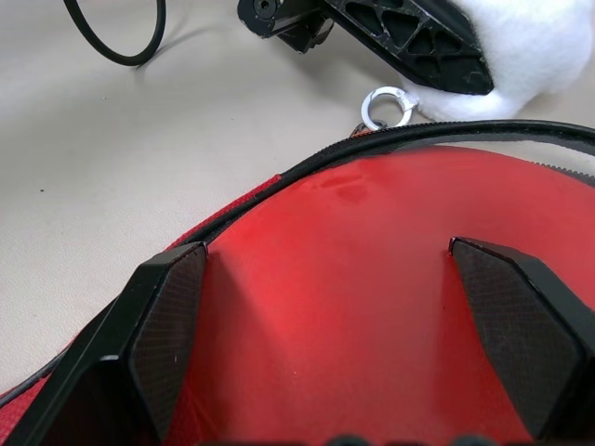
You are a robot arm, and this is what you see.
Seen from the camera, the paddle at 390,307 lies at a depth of 9 cm.
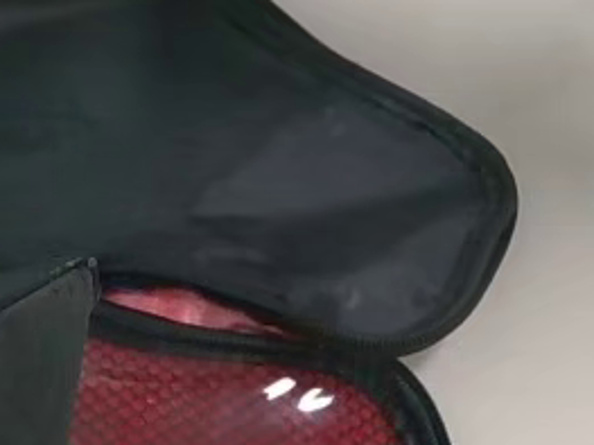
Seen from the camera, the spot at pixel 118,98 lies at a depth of 32 cm.
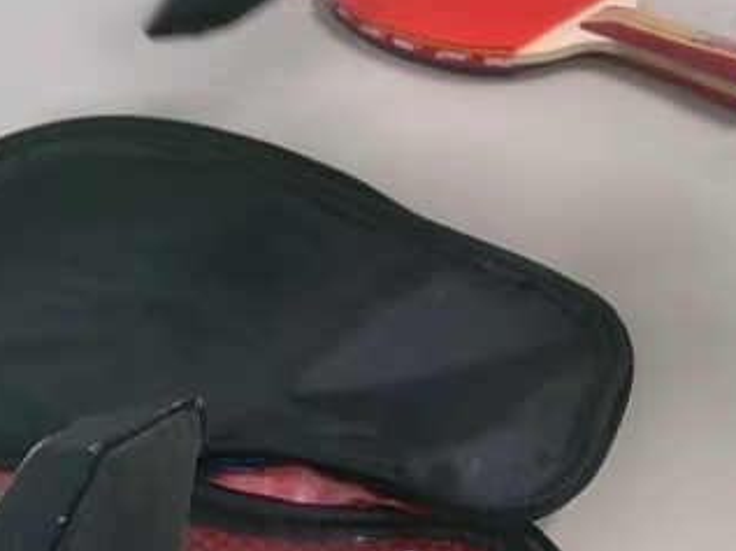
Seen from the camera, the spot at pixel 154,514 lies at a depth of 9 cm.
